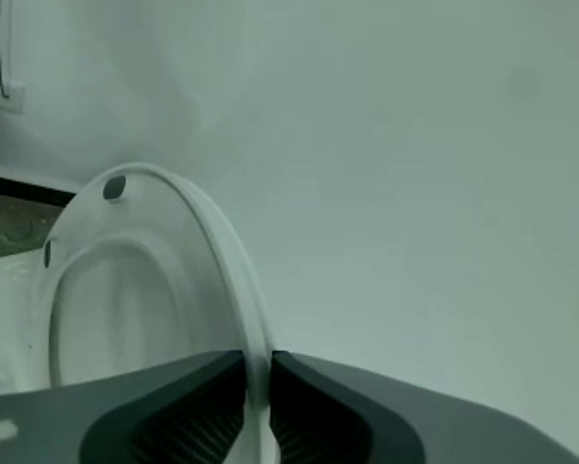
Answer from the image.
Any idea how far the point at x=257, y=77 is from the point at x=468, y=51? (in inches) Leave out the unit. 19.8
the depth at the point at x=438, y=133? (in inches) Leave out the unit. 12.4
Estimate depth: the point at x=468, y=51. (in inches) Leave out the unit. 11.4
